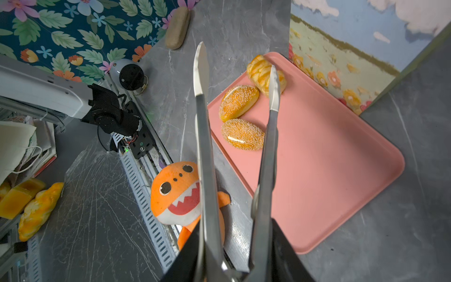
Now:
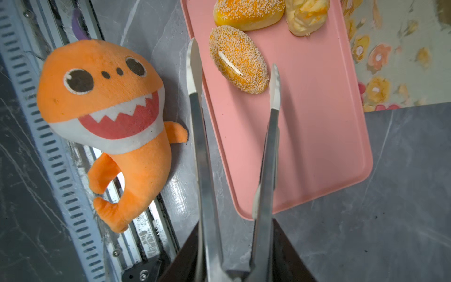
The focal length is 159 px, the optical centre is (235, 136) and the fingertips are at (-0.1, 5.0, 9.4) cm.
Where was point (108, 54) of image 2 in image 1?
[174, 168]
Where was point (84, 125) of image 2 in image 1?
[170, 211]
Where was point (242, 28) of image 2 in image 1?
[237, 116]
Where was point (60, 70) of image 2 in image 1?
[157, 187]
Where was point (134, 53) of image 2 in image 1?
[186, 162]
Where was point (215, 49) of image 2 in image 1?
[226, 136]
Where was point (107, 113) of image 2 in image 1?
[179, 199]
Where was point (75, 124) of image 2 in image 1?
[166, 212]
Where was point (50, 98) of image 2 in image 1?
[155, 202]
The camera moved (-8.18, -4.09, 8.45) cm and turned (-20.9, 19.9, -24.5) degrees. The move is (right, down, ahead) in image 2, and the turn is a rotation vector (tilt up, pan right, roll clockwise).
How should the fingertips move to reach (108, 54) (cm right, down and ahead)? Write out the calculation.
Match in image 1: (174, 168)
Lens distortion: small
With the camera's turn undone = (174, 168) rotated by (20.9, -19.9, 24.5) degrees = (99, 61)
Parallax in x = 99 - 108 = -9 px, too small to triangulate
Depth ~ 16.6 cm
Right of the camera ~ -13.4 cm
Down from the camera ~ -8.0 cm
From the fingertips = (right, down, depth) - fingertips = (-13.4, -8.0, 16.6) - (-0.1, 5.0, 9.4) = (-13.3, -13.0, 7.2) cm
Is that point where the fingertips would close? no
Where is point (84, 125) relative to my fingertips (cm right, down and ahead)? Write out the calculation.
Match in image 1: (170, 211)
Lens distortion: small, but non-square pixels can throw off triangulation
Depth ~ 16.1 cm
Right of the camera ~ -15.5 cm
Down from the camera ~ -1.0 cm
From the fingertips = (right, down, depth) - fingertips = (-15.5, -1.0, 16.1) - (-0.1, 5.0, 9.4) = (-15.4, -6.0, 6.7) cm
Is that point where the fingertips would close? no
